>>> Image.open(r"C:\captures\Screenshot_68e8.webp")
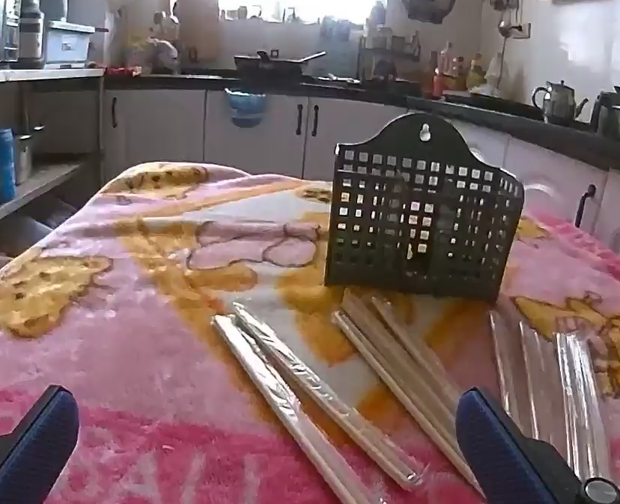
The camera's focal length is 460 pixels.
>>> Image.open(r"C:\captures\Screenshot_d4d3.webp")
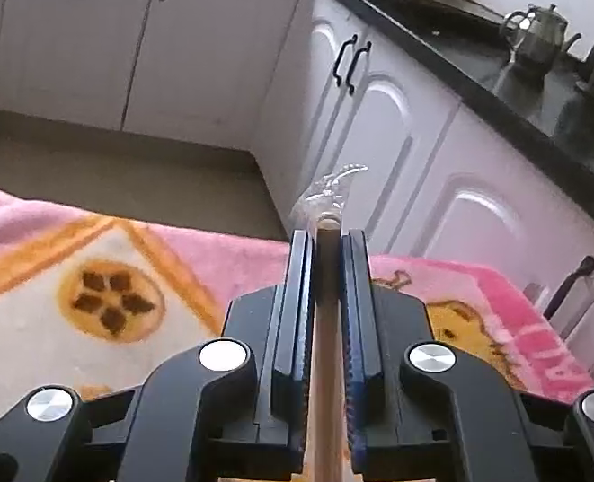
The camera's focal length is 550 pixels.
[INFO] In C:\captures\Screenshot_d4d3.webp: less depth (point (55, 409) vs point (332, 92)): point (55, 409)
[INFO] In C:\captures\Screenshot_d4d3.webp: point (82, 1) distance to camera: 1.298 metres
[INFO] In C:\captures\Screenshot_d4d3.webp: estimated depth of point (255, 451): 0.073 metres
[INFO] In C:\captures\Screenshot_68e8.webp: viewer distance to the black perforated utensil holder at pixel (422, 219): 0.418 metres
